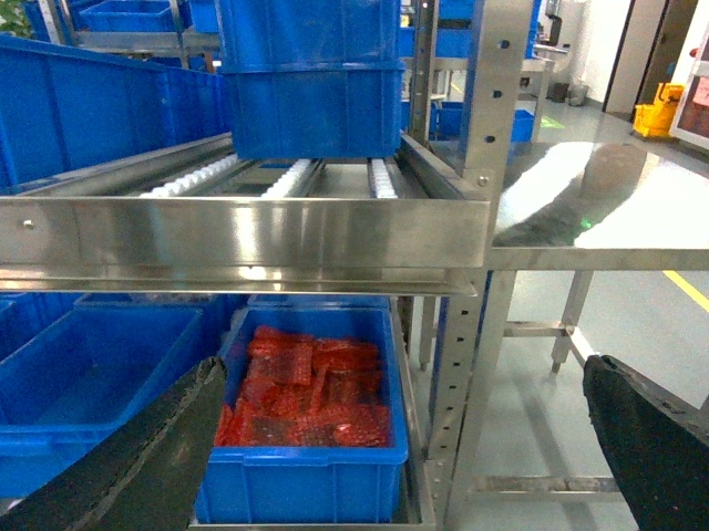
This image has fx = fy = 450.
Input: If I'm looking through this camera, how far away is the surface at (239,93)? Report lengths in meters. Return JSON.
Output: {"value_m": 0.827}
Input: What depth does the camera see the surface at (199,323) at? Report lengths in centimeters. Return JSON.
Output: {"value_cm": 102.6}
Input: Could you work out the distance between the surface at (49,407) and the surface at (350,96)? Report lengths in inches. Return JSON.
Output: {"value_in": 36.0}
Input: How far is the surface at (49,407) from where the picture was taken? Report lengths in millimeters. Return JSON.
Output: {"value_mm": 963}
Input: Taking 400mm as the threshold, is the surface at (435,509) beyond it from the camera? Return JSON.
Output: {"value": true}
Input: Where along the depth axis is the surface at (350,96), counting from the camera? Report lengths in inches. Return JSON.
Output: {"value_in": 32.4}
